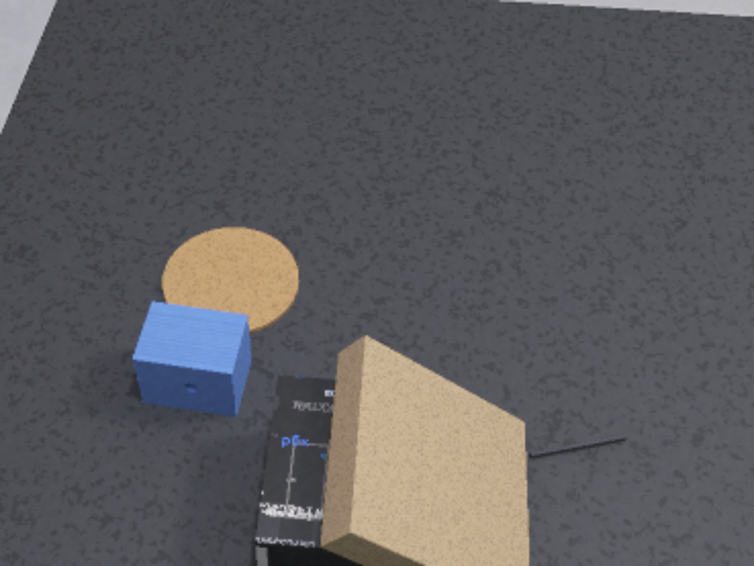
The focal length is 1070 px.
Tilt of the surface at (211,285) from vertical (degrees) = 90 degrees
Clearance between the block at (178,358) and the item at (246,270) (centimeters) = 1.6 cm
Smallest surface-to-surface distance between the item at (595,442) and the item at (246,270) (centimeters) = 19.7 cm
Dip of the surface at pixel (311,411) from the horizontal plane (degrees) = 0 degrees
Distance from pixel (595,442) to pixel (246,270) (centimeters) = 27.4 cm
